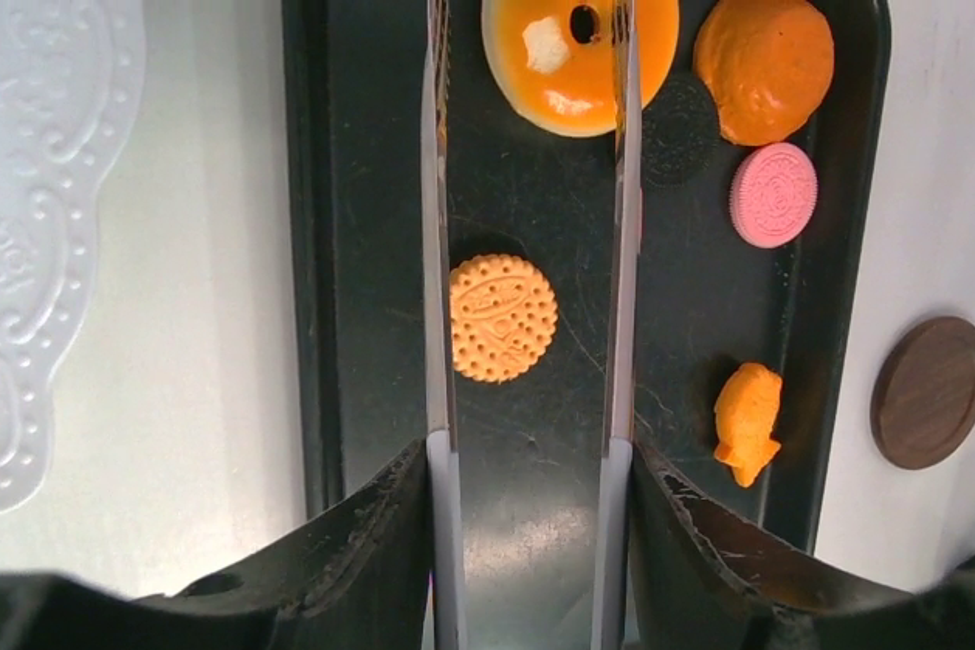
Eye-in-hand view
Query: To get closer to the pink round, which way should the gripper slide sideways in the camera's view, left or right?
Result: right
Query: Suppose the image is mirrored across its horizontal midline. Is the pink round then right or left of centre?
Result: right
